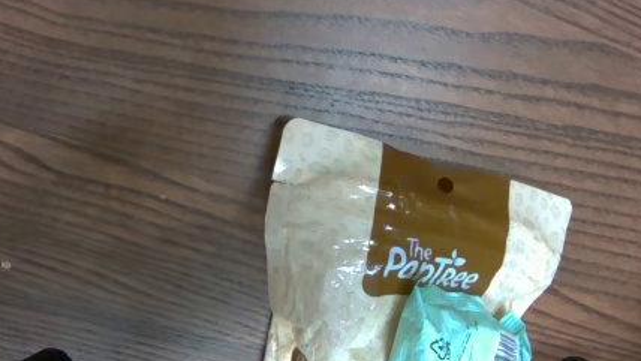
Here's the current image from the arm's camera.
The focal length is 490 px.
Operator: Looking at this photo, would you say the point at <599, 334> is nearer to the camera than the point at <482, 333>? (Y/N)
Robot: N
Operator: Measure the point at <75, 279> to the point at <277, 301>, straight line. Write numbers in words.
Robot: Nine centimetres
Operator: 50 centimetres: is the point at <75, 279> farther than that from the camera? (Y/N)
Robot: N
Operator: Judge whether the point at <241, 222> lies more than 50 centimetres away from the camera. (Y/N)
Robot: N
Operator: I'd like the distance from the camera to the point at <3, 98>. Write numbers in words.
Robot: Twenty centimetres
Operator: Less than 30 centimetres from the camera: is that where the point at <217, 228> is? (Y/N)
Robot: Y
